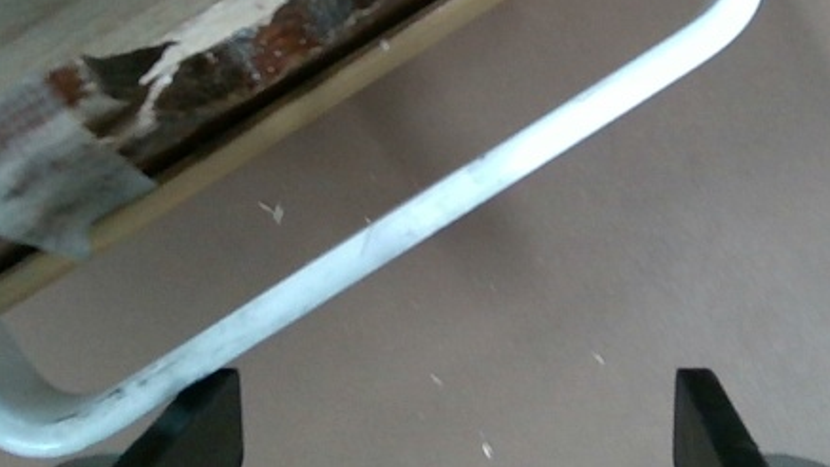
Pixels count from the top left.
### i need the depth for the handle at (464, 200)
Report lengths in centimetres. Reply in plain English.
From the viewpoint of this photo, the handle at (464, 200) is 14.3 cm away.

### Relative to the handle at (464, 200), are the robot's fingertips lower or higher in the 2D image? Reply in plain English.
The robot's fingertips are lower in the 2D image.

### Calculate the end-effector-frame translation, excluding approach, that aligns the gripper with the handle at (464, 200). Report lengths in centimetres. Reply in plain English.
For the TCP to aim directly at the handle at (464, 200), the required in-plane correction is 0.2 cm right and 5.0 cm up.

